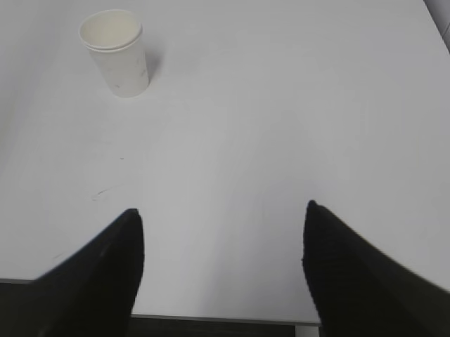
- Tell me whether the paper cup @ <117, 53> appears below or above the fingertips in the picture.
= above
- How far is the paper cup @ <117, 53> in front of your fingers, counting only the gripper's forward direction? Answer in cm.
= 30.9
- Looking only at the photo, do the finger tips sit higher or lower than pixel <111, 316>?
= higher
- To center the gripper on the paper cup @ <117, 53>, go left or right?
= left
